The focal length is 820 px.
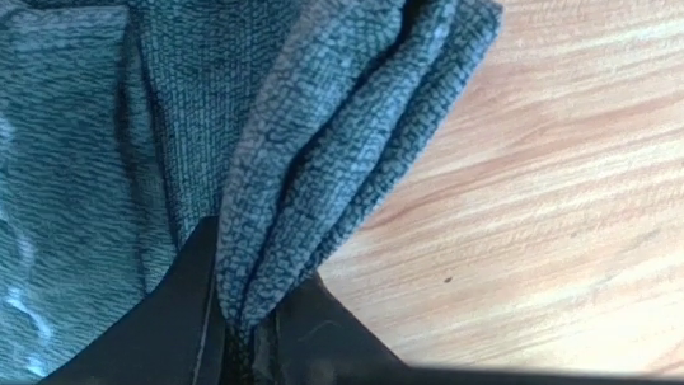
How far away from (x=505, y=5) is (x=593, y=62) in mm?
27

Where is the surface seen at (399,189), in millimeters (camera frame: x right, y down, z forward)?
(11, -1, 175)

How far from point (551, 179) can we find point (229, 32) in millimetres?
90

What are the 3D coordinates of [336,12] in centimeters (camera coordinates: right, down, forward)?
(-0.1, -2.4, 10.7)

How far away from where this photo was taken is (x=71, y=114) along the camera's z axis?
0.434 ft

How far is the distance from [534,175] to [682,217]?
49 millimetres

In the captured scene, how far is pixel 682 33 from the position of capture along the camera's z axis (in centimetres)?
17.7

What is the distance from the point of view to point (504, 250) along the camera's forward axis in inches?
7.73

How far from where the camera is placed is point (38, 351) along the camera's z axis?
0.159m

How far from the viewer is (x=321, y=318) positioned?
0.099 m

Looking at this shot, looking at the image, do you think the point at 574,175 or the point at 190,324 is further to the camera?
the point at 574,175

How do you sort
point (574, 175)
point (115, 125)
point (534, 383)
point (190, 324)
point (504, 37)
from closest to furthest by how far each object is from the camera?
1. point (534, 383)
2. point (190, 324)
3. point (115, 125)
4. point (504, 37)
5. point (574, 175)

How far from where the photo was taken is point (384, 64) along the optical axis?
111 mm

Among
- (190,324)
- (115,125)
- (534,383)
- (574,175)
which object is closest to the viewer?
(534,383)

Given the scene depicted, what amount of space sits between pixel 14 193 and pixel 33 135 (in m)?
0.012

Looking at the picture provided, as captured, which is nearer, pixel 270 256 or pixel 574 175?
pixel 270 256

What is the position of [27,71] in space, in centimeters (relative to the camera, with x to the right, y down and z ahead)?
(-5.0, -1.9, 12.5)

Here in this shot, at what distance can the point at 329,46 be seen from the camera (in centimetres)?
10.7

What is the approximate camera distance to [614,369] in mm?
238

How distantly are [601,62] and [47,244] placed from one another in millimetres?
116

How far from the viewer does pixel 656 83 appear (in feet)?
0.599

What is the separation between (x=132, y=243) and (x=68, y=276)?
0.046 ft
